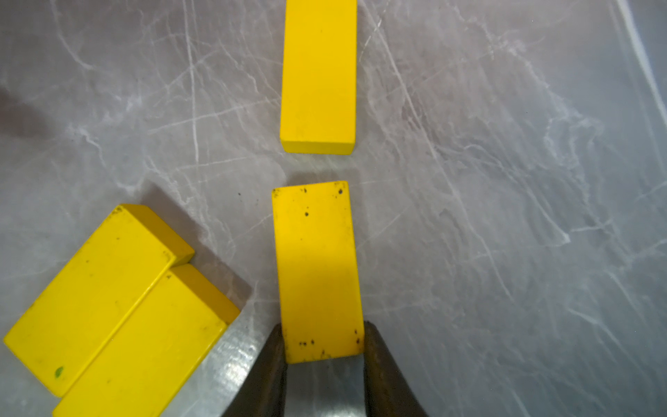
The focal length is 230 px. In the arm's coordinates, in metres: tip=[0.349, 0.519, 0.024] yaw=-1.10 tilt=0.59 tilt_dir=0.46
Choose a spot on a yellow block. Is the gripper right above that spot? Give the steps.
Yellow block: at (317, 270)
Going straight down, the gripper lands at: (327, 337)
Gap right in the picture ≈ -0.003 m
Gap up in the picture ≈ 0.026 m
Picture right, in the arm's axes = (cos(yaw), sin(yaw)) = (cos(-1.10), sin(-1.10)) = (0.454, -0.891)
Picture up, in the arm's axes = (-sin(yaw), cos(yaw)) = (0.891, 0.454)
Move = gap right * picture right + gap up * picture up = -0.003 * (0.454, -0.891) + 0.026 * (0.891, 0.454) = (0.022, 0.014) m
Goal = tip + move = (0.349, 0.519) + (0.022, 0.014) = (0.371, 0.533) m
Length of the move = sqrt(0.022^2 + 0.014^2) = 0.026 m
Lined up (within 0.02 m)? 0.026 >= 0.02, so no
